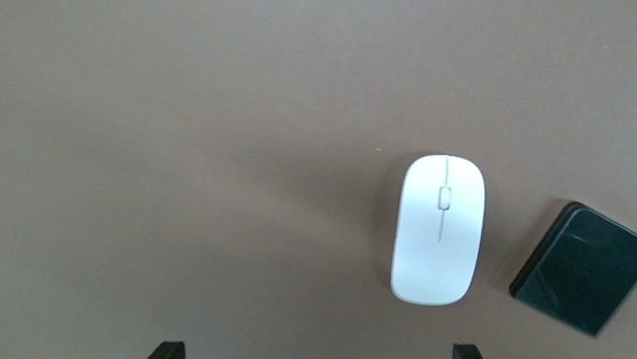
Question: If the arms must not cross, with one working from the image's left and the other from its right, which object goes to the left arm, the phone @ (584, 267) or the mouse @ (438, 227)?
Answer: the mouse

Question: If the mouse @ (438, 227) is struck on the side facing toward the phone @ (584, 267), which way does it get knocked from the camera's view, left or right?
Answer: left

